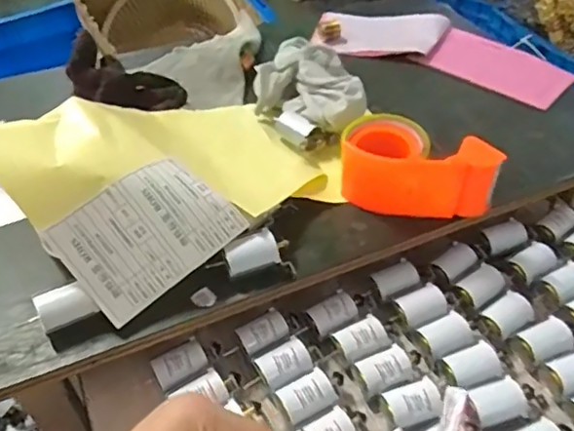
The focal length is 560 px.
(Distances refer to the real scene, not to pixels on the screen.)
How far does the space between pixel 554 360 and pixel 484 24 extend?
152.0cm

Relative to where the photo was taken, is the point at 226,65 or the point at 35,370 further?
the point at 226,65

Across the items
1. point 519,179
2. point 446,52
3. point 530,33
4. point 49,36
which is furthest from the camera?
point 530,33

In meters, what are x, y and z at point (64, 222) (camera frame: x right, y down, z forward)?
(-0.184, 0.006, 0.465)

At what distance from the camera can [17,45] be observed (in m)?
1.086

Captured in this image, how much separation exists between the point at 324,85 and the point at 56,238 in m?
0.345

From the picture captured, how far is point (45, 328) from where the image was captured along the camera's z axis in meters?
0.464

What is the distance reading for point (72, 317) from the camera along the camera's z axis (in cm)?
47.1

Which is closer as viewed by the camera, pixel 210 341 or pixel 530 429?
pixel 530 429

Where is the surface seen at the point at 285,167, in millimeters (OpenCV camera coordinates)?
(-2, -60, 701)

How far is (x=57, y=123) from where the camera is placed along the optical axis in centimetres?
51.5

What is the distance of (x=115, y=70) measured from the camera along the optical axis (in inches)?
26.14

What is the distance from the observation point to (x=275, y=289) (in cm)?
52.0

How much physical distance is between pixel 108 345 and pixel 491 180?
38.6 cm

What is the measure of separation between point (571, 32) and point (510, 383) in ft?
4.421

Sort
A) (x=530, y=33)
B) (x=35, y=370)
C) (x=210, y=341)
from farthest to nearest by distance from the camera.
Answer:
1. (x=530, y=33)
2. (x=210, y=341)
3. (x=35, y=370)

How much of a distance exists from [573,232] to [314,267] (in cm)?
30.9

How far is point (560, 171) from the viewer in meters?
0.608

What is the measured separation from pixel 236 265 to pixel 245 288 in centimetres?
3.0

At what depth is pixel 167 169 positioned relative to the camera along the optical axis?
0.510 m

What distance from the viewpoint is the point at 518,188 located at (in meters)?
0.597

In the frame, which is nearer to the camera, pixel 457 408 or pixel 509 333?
pixel 457 408

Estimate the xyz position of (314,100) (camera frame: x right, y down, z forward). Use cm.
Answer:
(3.2, -13.4, 65.6)
